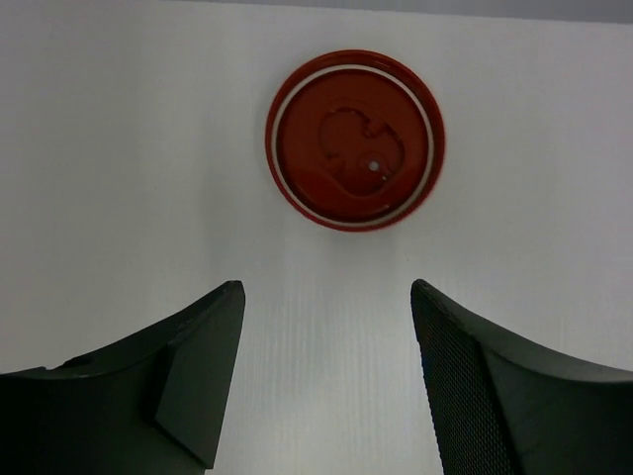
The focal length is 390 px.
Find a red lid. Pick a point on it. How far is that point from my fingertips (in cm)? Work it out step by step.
Where the fingertips would meet: at (324, 287), depth ≈ 14.9 cm
Red lid: at (354, 128), depth ≈ 25.2 cm
Ahead = object depth − fingertip depth = 25.2 − 14.9 = 10.3 cm
Right of the fingertips ≈ 2.1 cm
Down from the fingertips ≈ -9.1 cm
Straight-line distance = √(ahead² + right² + down²) = √(10.3² + 2.1² + (-9.1)²) = 13.9 cm
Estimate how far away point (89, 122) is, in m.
0.244
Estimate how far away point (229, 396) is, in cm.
24.9
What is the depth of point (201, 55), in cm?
24.9
